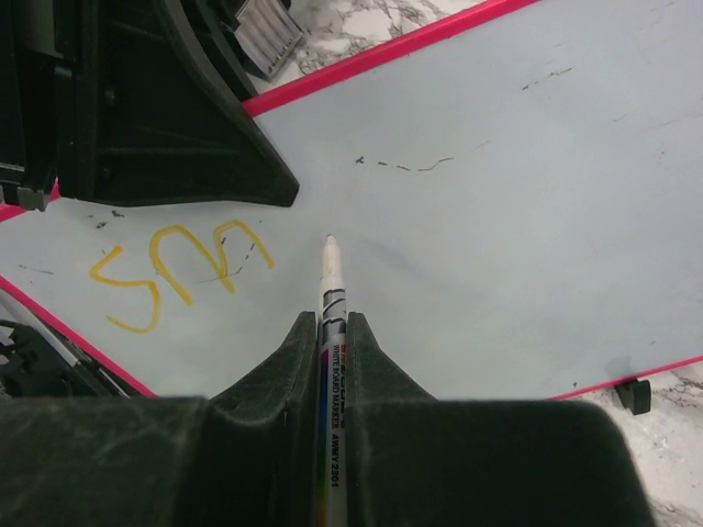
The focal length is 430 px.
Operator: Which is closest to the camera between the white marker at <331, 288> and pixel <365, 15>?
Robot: The white marker at <331, 288>
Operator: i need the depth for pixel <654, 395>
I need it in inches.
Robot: About 13.6 inches
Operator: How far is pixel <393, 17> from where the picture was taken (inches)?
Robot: About 18.4 inches
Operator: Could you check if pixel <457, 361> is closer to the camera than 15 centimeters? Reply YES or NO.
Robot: NO
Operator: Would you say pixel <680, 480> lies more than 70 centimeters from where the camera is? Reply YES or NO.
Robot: NO
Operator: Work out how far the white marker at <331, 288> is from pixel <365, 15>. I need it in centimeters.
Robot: About 42.9 centimeters
